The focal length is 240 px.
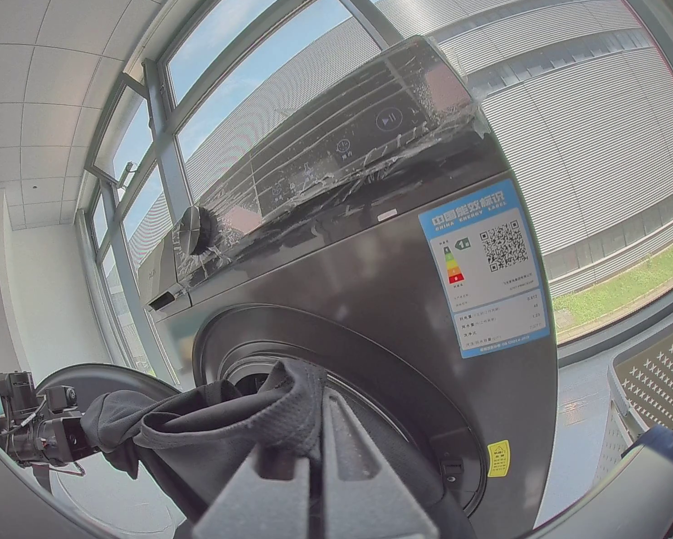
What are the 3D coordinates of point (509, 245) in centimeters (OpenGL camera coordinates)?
(11.2, 1.4, -13.4)

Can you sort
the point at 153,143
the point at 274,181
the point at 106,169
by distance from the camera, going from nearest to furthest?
1. the point at 274,181
2. the point at 153,143
3. the point at 106,169

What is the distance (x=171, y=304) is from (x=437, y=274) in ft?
1.251

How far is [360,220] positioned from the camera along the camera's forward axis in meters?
0.170

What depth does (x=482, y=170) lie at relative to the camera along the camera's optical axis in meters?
0.131

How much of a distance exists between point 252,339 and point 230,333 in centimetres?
4.0

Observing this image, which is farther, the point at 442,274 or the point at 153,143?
the point at 153,143

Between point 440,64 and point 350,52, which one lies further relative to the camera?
point 350,52

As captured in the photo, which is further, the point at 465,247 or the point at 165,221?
the point at 165,221

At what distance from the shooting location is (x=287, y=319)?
0.230 meters

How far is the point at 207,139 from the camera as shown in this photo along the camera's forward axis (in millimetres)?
1246

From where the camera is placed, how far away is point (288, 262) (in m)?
0.205

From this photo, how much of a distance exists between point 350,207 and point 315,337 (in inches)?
4.91

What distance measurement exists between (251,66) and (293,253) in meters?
1.490

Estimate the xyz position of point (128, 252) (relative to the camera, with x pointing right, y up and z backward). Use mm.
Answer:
(-2264, 177, -1988)

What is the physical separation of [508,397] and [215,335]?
13.34 inches

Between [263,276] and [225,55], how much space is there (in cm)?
169.5

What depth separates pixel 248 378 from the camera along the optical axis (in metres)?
0.292

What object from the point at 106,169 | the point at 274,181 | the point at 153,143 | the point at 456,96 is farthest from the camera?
the point at 106,169

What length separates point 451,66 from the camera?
119mm

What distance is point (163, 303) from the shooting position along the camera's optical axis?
0.340 metres

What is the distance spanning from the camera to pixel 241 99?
1092mm

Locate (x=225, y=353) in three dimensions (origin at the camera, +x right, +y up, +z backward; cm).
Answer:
(-15.6, -12.1, -30.2)
